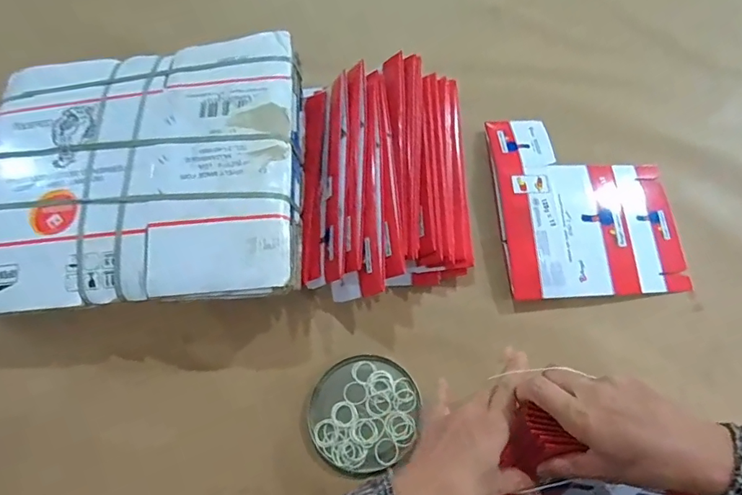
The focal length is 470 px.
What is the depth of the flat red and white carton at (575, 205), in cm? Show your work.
Edge pixels: (486, 123), (692, 289)
True span: about 44.9 cm
Span in pixels = sqrt((692 - 486)^2 + (289 - 123)^2) = 265 px
Distance from the camera = focal length * true span / span in pixels = 470 * 44.9 / 265 = 79.6 cm
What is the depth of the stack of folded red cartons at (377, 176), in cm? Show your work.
Edge pixels: (400, 51), (399, 286)
True span: about 38.4 cm
Span in pixels = sqrt((400 - 399)^2 + (286 - 51)^2) = 235 px
Distance from the camera = focal length * true span / span in pixels = 470 * 38.4 / 235 = 76.8 cm
